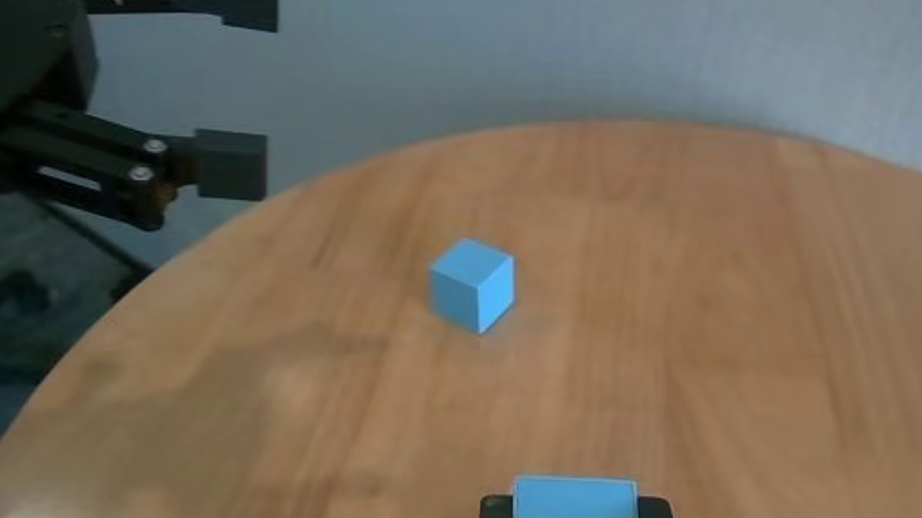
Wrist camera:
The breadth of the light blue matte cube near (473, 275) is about 0.045 meters.
